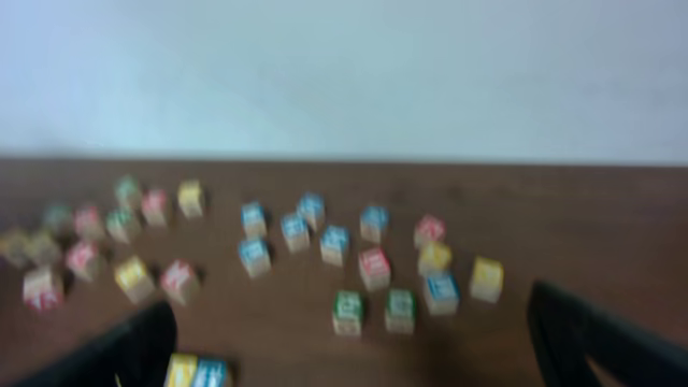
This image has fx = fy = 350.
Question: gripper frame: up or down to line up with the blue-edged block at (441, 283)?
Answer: Down.

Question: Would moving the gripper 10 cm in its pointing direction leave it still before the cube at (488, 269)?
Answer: Yep.

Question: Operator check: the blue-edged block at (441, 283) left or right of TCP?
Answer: Right.

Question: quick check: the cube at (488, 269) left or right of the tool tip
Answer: Right.

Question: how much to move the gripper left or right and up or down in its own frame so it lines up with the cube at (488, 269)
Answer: Right by 17.6 cm, down by 18.6 cm.

